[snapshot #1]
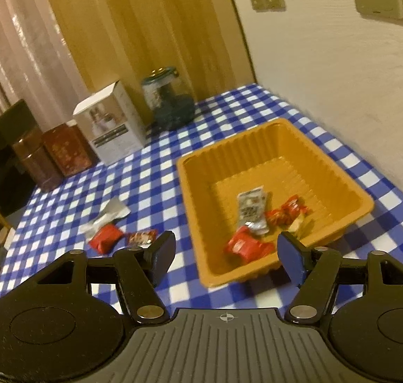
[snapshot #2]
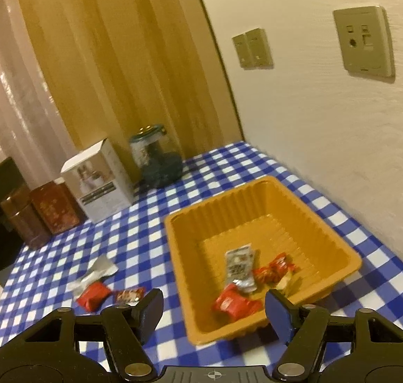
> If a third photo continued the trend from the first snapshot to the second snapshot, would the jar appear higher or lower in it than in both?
lower
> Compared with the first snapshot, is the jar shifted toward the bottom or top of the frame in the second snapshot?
bottom
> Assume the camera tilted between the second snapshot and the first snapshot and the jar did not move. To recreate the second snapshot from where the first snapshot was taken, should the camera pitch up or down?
up
